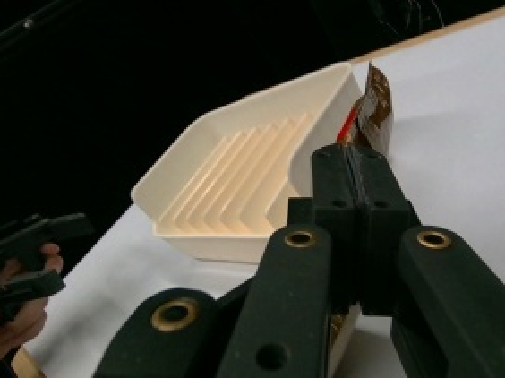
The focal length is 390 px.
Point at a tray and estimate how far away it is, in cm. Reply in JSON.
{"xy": [228, 140], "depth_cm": 44.3}
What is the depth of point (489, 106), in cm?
32.0
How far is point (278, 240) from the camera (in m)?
0.072
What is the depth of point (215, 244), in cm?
33.0
